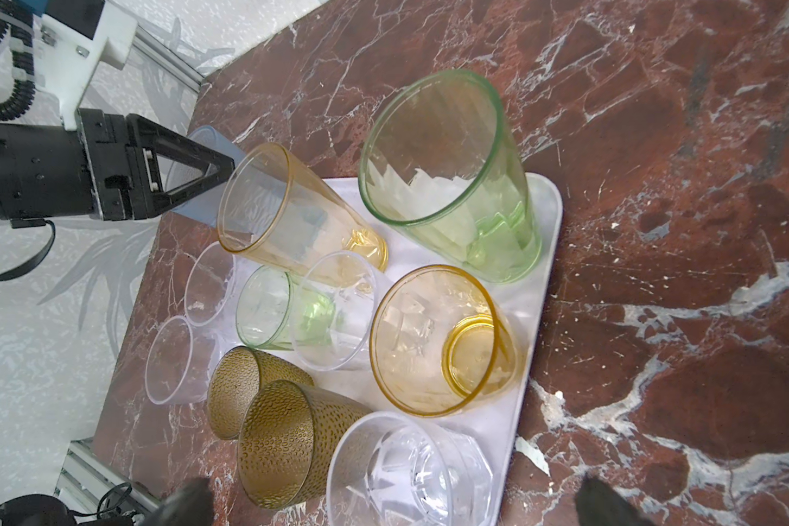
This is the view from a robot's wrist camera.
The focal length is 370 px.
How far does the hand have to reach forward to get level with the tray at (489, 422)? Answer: The gripper's remaining advance to be level with the tray at (489, 422) is 14 cm.
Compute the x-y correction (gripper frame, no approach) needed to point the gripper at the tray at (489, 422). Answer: Aligning the claw with the tray at (489, 422) in the tool frame takes 7 cm to the right and 12 cm down.
